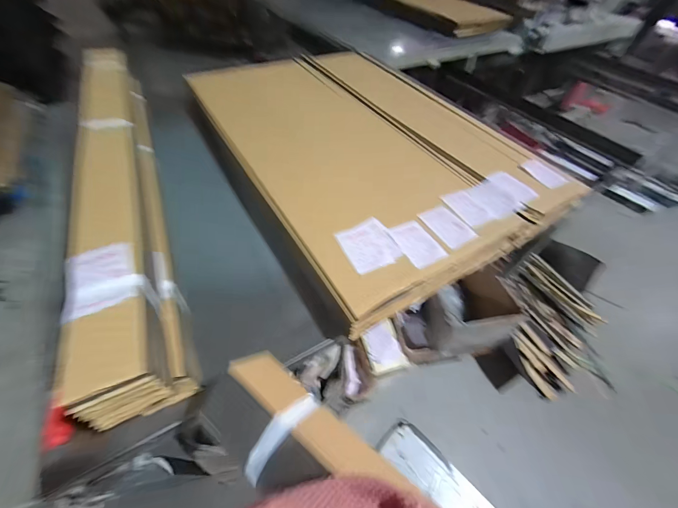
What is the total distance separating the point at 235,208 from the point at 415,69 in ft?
5.198

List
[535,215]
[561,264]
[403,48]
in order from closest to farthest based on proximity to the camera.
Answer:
[535,215]
[561,264]
[403,48]

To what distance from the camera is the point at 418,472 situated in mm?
413

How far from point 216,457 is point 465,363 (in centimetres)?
109.2

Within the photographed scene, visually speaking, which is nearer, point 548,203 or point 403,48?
point 548,203

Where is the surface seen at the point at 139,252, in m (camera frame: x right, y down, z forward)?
(-0.286, -0.002, 0.412)

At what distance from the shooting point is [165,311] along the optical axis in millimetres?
435

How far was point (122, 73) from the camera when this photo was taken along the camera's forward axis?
75.6 cm

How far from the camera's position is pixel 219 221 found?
23.58 inches

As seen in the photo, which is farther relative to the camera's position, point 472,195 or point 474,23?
point 474,23

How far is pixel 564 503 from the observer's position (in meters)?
1.450

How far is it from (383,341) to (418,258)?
66.6 cm

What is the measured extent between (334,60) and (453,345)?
1239mm

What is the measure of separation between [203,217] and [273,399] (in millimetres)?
390

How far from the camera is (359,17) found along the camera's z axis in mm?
1807

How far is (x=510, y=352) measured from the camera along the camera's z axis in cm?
123.0

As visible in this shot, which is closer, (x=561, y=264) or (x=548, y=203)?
(x=548, y=203)

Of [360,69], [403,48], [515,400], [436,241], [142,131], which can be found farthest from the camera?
[403,48]

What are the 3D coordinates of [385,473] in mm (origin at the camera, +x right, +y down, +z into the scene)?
(53, 251, 328)

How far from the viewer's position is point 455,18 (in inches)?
65.56

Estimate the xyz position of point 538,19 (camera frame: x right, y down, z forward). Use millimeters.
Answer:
(1232, -1447, 1778)

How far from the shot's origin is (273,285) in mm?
656

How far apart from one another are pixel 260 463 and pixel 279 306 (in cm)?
35.1
